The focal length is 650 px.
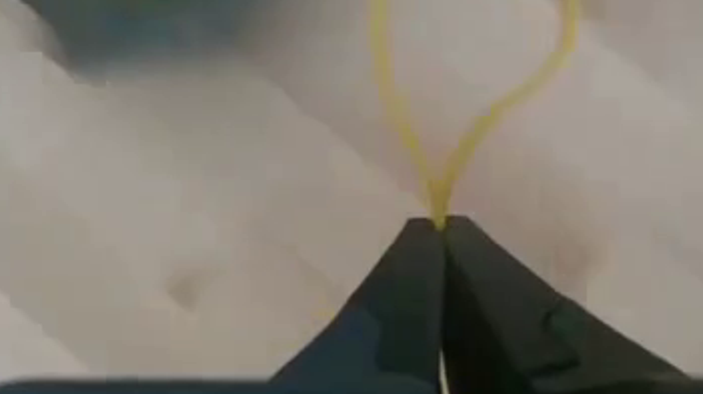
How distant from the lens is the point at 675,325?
243 millimetres

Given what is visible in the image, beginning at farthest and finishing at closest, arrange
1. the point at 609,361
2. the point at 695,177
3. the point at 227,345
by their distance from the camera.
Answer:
1. the point at 227,345
2. the point at 695,177
3. the point at 609,361

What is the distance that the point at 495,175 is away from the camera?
0.802ft

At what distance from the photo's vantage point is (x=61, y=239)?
26.4 centimetres

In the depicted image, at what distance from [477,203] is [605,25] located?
0.081 m

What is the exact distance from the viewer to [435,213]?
0.248m

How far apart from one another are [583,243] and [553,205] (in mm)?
18

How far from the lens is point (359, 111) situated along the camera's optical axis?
247mm

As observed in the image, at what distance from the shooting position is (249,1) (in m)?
0.247

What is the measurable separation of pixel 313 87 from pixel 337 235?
0.058 meters

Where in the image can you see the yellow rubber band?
(473,35)

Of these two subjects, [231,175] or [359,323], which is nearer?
[359,323]

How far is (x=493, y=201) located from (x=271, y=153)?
87 millimetres

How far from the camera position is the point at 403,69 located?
0.801 feet

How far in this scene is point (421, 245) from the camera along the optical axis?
3.76 inches

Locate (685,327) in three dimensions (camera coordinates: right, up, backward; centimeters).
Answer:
(12.5, -4.8, -24.3)

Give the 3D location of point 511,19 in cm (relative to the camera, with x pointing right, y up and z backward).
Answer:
(6.0, 6.7, -23.8)

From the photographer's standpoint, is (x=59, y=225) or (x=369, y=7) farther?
(x=59, y=225)
